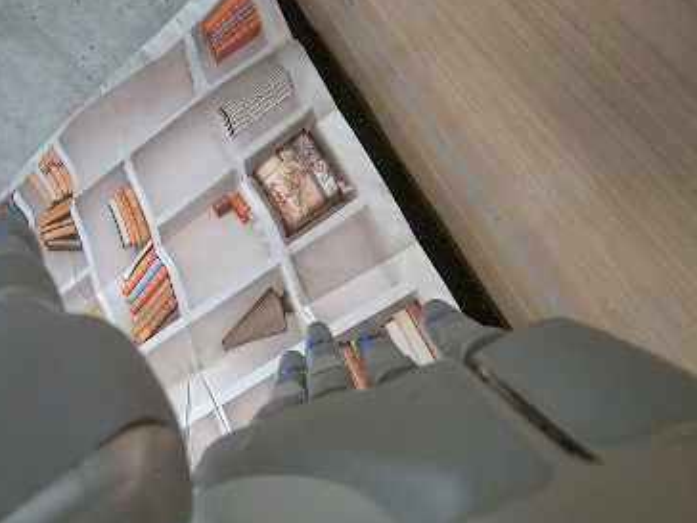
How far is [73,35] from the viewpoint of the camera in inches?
37.08

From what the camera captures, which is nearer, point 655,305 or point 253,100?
point 655,305

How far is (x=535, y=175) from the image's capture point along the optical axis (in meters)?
0.303

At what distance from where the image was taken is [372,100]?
0.649 metres

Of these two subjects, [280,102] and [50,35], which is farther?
[50,35]

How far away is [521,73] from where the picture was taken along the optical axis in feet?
0.839

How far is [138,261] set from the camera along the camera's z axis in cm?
74.0

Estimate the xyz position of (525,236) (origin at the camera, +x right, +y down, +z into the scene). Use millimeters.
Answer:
(135, -16, 382)

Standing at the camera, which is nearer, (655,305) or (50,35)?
(655,305)

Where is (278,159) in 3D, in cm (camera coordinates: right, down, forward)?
(-12.1, -15.4, 71.0)

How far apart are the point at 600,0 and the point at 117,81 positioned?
0.932 meters

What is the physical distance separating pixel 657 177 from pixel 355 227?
19.15 inches

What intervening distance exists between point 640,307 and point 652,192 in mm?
86

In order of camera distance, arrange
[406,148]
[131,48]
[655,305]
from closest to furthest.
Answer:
[655,305] < [406,148] < [131,48]

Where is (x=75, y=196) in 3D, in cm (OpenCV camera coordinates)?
(-58.3, -13.2, 81.9)

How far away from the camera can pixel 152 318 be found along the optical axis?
71.6 cm

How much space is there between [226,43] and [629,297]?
775 millimetres

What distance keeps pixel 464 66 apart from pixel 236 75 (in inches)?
23.51

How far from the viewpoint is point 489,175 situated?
38.1cm

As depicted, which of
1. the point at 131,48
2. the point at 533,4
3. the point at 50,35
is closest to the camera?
the point at 533,4

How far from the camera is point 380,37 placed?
1.492ft

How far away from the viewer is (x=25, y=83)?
0.953 m

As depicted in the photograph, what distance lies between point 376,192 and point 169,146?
1.347 feet
